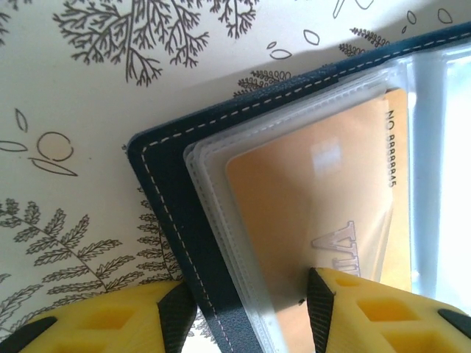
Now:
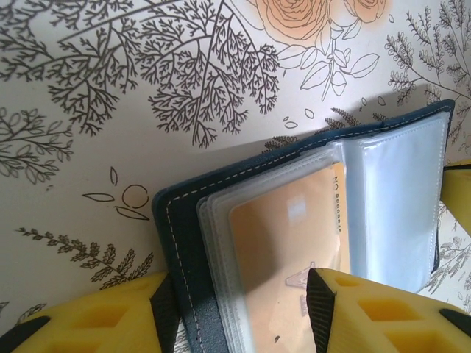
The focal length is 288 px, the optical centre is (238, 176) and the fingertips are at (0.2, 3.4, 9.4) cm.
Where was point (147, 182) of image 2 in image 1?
[68, 129]
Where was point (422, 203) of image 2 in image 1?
out of view
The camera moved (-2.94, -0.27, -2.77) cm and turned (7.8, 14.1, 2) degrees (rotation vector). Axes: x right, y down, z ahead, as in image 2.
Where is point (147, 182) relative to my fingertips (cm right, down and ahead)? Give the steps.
In image 1: (68, 129)
Lens distortion: small
Without the rotation = (68, 129) rotated by (-7.8, -14.1, -2) degrees = (-44, 172)
Shift in x = -44 − 147 = -191 px
Pixels from centre = -44 − 238 = -282 px
Depth = (focal length × move right − pixels from centre × move ahead) / shift = (288 × (-2.94) − (-282) × (-2.77)) / (-191) = (-846.72 − 781.14) / (-191) = -1627.86 / (-191) = 8.5 cm
Right of the camera = (x − centre x) × depth / focal length = (147 − 238) × 8.5 / 288 = -2.7 cm
Down from the camera = (y − centre y) × depth / focal length = (182 − 176) × 8.5 / 288 = 0.2 cm
Offset = (right, down, depth) − fingertips = (-2.7, 0.2, 8.5) − (0.2, 3.4, 9.4) = (-2.9, -3.2, -0.9) cm
Between the fingers? no
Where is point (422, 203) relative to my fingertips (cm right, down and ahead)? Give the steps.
In image 1: out of view, so can't triangulate
Estimated depth ≈ 13.9 cm
Right of the camera = (x − centre x) × depth / focal length = (422 − 238) × 13.9 / 288 = 8.9 cm
Down from the camera = (y − centre y) × depth / focal length = (203 − 176) × 13.9 / 288 = 1.3 cm
Offset = (right, down, depth) − fingertips = (8.9, 1.3, 13.9) − (0.2, 3.4, 9.4) = (8.7, -2.1, 4.5) cm
Between the fingers? no
